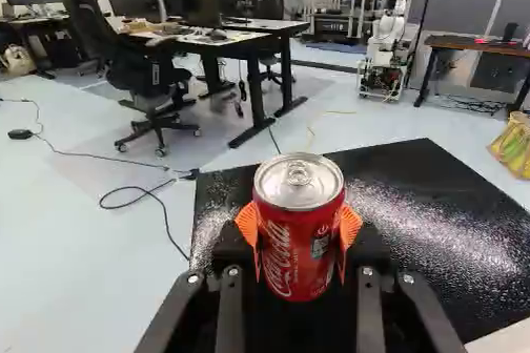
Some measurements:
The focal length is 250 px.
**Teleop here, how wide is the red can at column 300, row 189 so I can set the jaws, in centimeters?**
4.9 cm.

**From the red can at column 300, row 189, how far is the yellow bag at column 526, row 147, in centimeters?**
221.8 cm.

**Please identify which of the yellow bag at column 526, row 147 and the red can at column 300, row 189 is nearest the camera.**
The red can.

